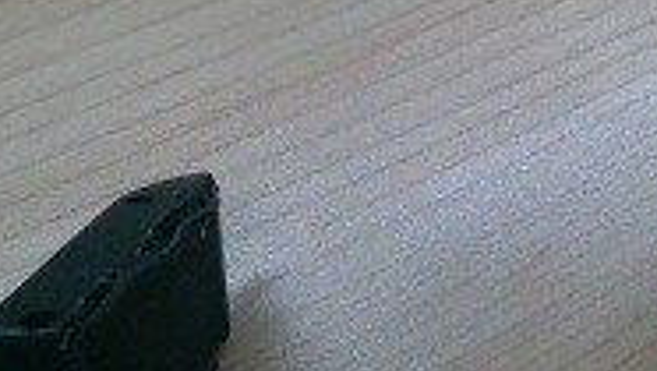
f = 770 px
Query: How far does the camera sit from the spot at pixel [252, 256]?
Result: Approximately 11.1 centimetres.
Query: Estimate depth: the spot at pixel [93, 213].
Result: Approximately 11.8 centimetres.
Query: camera to the spot at pixel [591, 305] longer than camera to the spot at pixel [178, 330]? Reply YES or NO.
Result: YES.
Query: Say whether the spot at pixel [528, 22] is located less than 6 centimetres from the camera that shot this. Reply YES or NO.
Result: NO.
Query: How far into the scene is the spot at pixel [475, 68], counting from the camera?
Result: Approximately 12.2 centimetres.
